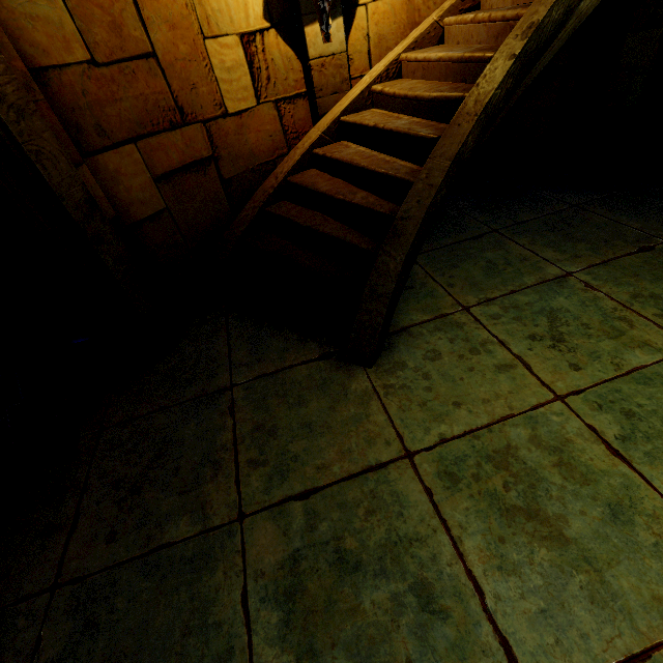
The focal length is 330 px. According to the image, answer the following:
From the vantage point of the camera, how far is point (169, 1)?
3039mm

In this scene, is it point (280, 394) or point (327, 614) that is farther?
point (280, 394)

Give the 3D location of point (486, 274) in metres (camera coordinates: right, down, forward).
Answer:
(1.61, -0.60, 3.45)

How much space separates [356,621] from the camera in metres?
1.60

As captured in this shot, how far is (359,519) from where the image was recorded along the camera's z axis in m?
1.92

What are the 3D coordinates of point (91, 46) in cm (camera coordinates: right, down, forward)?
(-200, -238, 277)

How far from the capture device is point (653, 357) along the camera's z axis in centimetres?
238

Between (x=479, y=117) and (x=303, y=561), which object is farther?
(x=479, y=117)

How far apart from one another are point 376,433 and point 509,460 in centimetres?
83

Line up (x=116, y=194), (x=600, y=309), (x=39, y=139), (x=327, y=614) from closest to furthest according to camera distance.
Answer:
1. (x=327, y=614)
2. (x=39, y=139)
3. (x=600, y=309)
4. (x=116, y=194)

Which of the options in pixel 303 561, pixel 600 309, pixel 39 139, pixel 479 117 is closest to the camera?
pixel 303 561

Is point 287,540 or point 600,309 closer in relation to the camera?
point 287,540

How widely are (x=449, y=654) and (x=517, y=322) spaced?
2.32 meters

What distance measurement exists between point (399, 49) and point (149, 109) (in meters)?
2.82

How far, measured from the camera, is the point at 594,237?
360cm

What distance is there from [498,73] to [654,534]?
2.81 metres

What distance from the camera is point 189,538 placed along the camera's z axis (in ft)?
6.59

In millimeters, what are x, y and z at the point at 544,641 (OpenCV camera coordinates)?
(924, 1347, 1439)

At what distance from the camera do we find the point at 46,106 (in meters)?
2.62

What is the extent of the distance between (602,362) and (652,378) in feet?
0.92

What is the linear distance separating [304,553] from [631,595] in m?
1.55

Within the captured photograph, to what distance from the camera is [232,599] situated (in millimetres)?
1746

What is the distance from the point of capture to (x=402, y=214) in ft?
8.72
